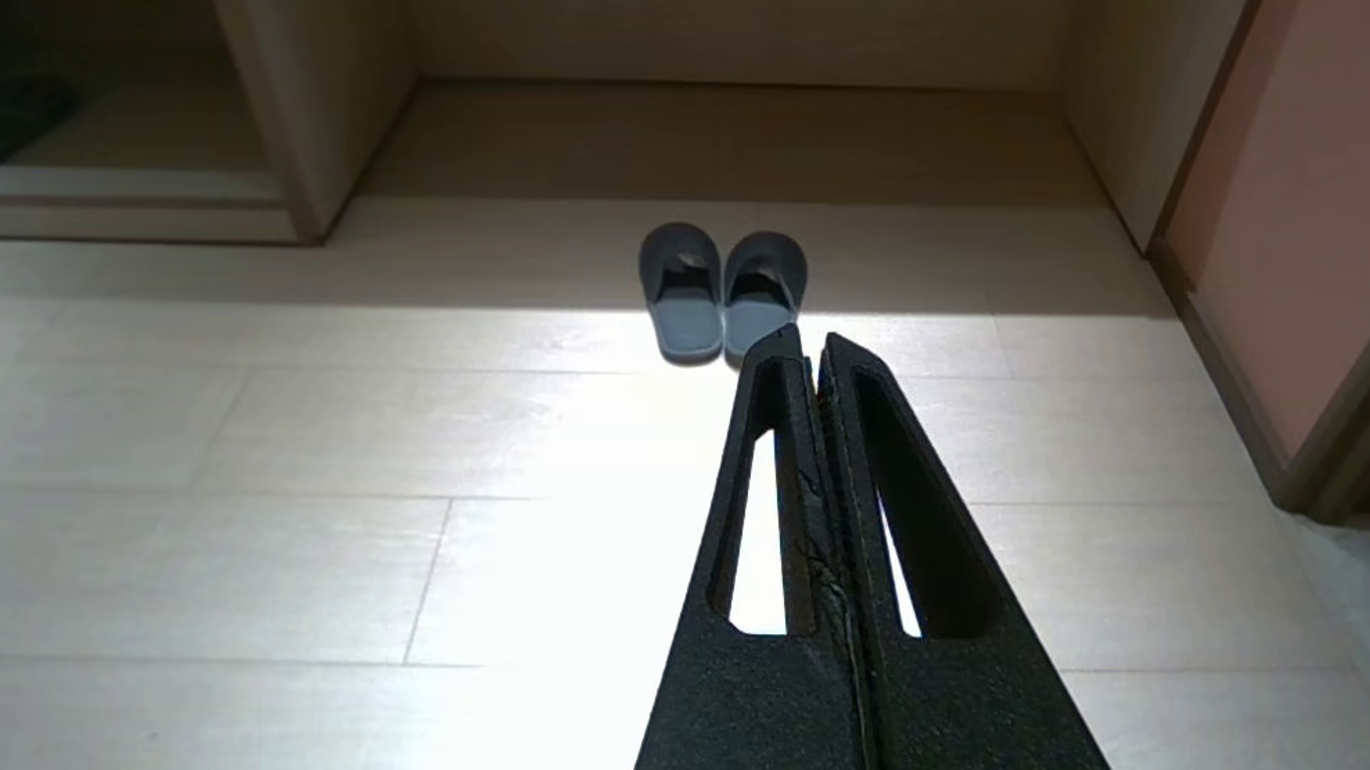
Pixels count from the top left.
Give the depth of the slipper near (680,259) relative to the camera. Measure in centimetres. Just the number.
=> 118.3
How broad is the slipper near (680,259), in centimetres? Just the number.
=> 9.4
